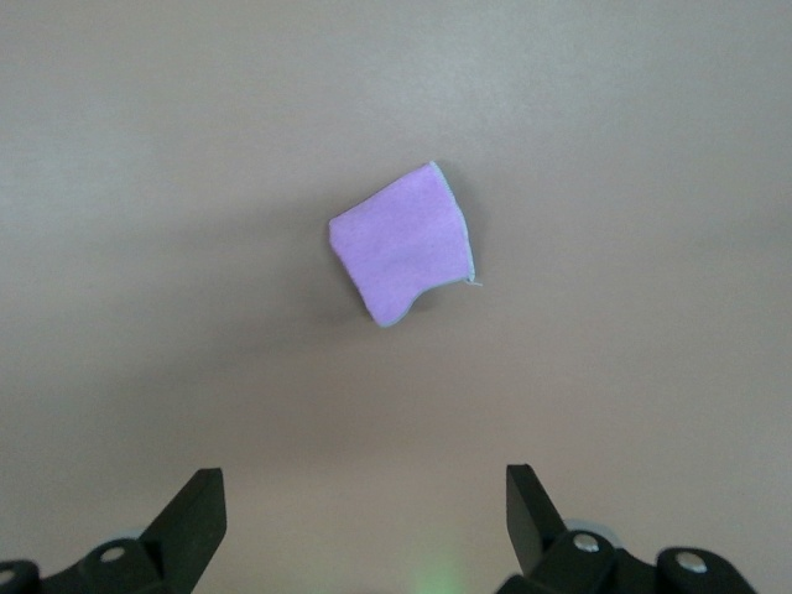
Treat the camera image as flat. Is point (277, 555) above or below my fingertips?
below
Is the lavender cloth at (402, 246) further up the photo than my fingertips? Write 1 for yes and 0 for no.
1
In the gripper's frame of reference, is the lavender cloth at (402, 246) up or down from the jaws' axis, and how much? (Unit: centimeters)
up: 7.5
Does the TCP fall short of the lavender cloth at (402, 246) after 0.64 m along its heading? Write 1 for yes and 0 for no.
0
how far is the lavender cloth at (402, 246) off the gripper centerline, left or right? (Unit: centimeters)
right: 1.7
